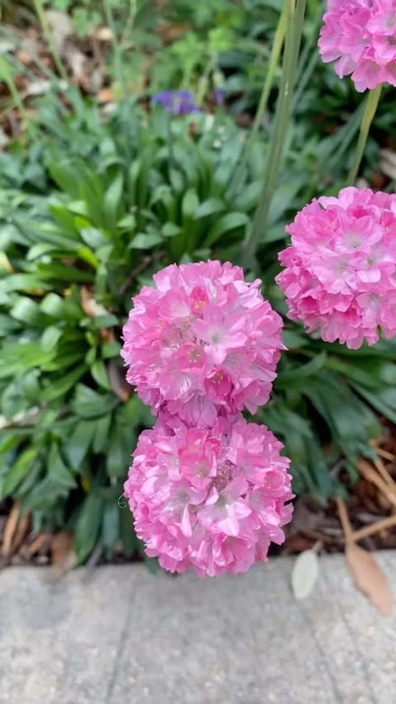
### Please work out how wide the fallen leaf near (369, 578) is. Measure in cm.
Approx. 1.6cm.

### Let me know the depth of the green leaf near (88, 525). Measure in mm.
Approx. 585mm.

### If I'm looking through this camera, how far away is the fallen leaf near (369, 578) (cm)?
Approx. 58.2cm.

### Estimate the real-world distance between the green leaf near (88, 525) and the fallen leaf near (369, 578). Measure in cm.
Approx. 15.6cm.

